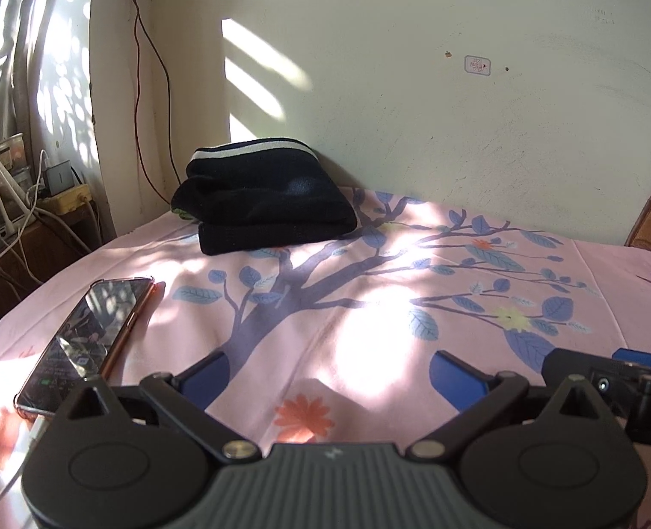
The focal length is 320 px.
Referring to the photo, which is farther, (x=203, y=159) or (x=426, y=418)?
(x=203, y=159)

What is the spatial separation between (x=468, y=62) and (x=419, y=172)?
17.1 centimetres

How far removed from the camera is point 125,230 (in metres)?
0.52

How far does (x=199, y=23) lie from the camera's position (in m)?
0.41

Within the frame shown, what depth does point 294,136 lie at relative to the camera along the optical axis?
460mm

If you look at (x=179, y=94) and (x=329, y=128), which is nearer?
(x=329, y=128)

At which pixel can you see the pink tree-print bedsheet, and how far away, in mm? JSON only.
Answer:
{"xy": [368, 311], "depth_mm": 224}

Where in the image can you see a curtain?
(35, 84)

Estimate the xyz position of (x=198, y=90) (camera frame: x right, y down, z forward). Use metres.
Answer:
(-0.226, -0.311, 0.474)

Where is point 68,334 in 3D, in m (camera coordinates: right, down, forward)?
(-0.203, 0.051, 0.186)

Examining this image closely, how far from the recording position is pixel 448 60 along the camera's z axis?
0.33 metres

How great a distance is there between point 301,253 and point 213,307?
108 mm

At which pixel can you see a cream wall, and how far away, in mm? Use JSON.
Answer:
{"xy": [411, 114], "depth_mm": 382}

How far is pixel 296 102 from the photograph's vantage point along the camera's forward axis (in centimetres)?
43.1

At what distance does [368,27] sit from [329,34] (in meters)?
0.06

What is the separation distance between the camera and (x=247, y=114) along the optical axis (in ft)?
1.54

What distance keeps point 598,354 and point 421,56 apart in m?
0.39

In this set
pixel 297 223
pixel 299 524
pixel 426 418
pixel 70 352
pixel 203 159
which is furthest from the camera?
pixel 203 159

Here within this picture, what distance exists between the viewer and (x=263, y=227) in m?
0.32

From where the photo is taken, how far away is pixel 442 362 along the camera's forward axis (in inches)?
4.70
